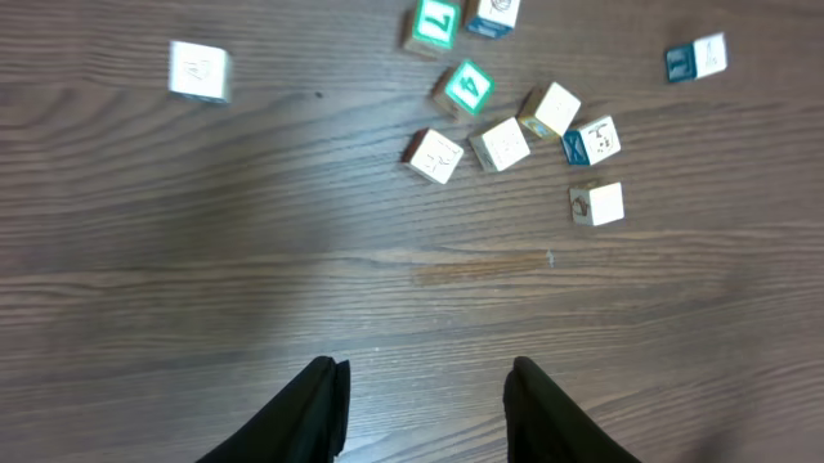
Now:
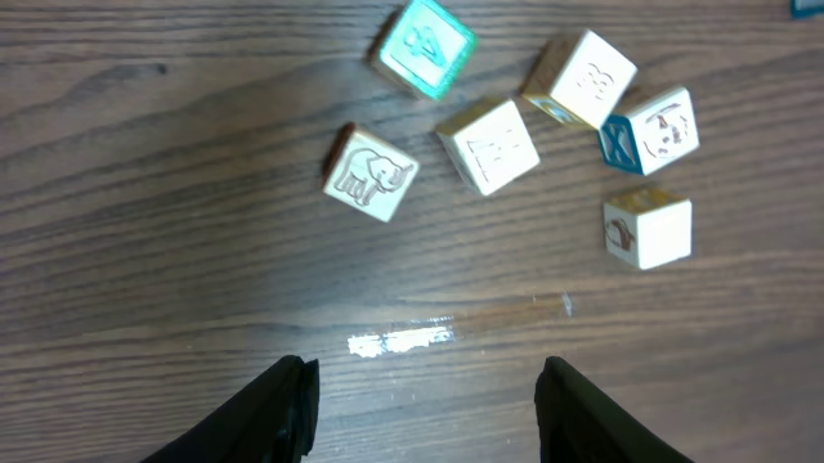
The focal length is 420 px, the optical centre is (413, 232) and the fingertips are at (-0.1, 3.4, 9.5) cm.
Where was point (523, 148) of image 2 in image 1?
[521, 144]
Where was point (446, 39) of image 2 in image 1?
[479, 83]
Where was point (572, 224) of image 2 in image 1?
[551, 202]
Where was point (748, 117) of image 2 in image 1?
[653, 140]
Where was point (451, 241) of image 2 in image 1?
[476, 208]
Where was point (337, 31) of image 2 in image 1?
[414, 79]
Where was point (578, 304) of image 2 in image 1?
[557, 258]
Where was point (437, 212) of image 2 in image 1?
[468, 189]
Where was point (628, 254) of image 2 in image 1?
[586, 217]
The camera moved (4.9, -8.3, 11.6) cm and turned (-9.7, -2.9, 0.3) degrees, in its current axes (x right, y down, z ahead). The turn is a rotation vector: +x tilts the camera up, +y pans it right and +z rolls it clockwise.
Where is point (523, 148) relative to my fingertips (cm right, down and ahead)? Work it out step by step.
In image 1: (521, 144)
Lens distortion: small
Corrected for the turn = (521, 144) rotated by (9.7, 2.9, -0.3) degrees = (550, 64)
Shift in y = 64 - 148 = -84 px
Pixels from centre = 64 - 232 = -168 px
Depth = (focal length * move down - pixels from centre * move ahead) / shift = (420 * (-8.3) - (-168) * 11.6) / (-84) = (-3486 - (-1948.8)) / (-84) = -1537.2 / (-84) = 18.3 cm
Right of the camera = (x - centre x) * depth / focal length = (523 - 413) * 18.3 / 420 = 4.8 cm
Down from the camera = (y - centre y) * depth / focal length = (148 - 232) * 18.3 / 420 = -3.7 cm
From the fingertips = (right, down, depth) - fingertips = (4.8, -3.7, 18.3) - (-0.1, 3.4, 9.5) = (4.9, -7.1, 8.8) cm
Would the fingertips close on that exact spot? no
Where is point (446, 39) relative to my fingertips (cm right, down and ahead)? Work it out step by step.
In image 1: (479, 83)
Lens distortion: small
Corrected for the turn = (479, 83) rotated by (9.7, 2.9, -0.3) degrees = (506, -5)
Shift in x = 506 - 446 = 60 px
Pixels from centre = 506 - 413 = 93 px
Depth = (focal length * move right - pixels from centre * move ahead) / shift = (420 * 4.9 - 93 * 11.6) / 60 = (2058 - 1078.8) / 60 = 979.2 / 60 = 16.3 cm
Right of the camera = (x - centre x) * depth / focal length = (446 - 413) * 16.3 / 420 = 1.3 cm
Down from the camera = (y - centre y) * depth / focal length = (39 - 232) * 16.3 / 420 = -7.5 cm
From the fingertips = (right, down, depth) - fingertips = (1.3, -7.5, 16.3) - (-0.1, 3.4, 9.5) = (1.4, -10.9, 6.8) cm
Would the fingertips close on that exact spot? no
